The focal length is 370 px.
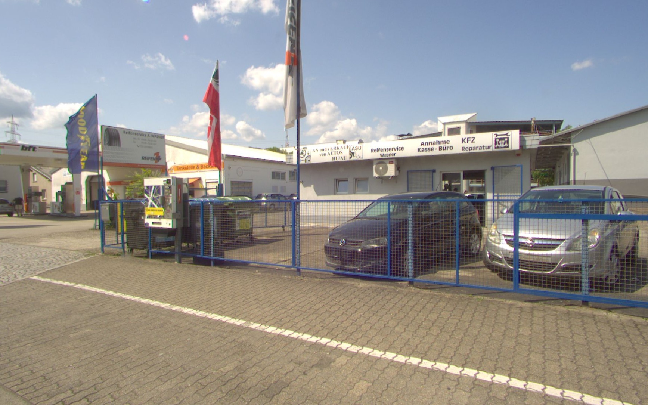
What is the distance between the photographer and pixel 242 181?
31623 millimetres

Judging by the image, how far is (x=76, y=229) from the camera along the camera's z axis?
1689 cm

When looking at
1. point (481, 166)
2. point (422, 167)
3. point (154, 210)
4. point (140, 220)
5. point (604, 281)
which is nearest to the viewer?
point (604, 281)

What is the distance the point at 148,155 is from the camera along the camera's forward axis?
10.4m

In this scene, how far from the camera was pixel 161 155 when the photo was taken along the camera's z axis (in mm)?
10801

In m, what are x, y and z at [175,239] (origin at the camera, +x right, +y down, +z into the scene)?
(-3.29, 0.78, 8.03)

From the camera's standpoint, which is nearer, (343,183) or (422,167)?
(422,167)

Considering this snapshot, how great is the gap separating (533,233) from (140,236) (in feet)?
26.4

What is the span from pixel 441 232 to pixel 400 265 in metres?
1.20

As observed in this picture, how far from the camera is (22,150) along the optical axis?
79.0 ft

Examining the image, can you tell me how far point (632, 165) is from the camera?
87.7 feet

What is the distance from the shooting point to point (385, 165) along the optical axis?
48.4 ft

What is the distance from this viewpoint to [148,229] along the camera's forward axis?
27.7 feet

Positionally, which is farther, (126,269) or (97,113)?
(97,113)

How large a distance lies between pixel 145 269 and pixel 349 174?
414 inches

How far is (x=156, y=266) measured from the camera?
23.9 ft

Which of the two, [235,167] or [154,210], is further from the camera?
[235,167]

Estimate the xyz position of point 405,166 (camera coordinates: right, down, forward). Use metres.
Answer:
(3.27, -1.40, 14.91)

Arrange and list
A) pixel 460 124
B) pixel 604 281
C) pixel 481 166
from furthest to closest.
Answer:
1. pixel 460 124
2. pixel 481 166
3. pixel 604 281

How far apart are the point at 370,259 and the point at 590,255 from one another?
2898mm

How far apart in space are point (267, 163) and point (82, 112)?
19040 millimetres

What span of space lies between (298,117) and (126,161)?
609 cm

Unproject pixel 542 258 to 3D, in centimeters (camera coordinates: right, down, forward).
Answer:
(308, 76, 528)
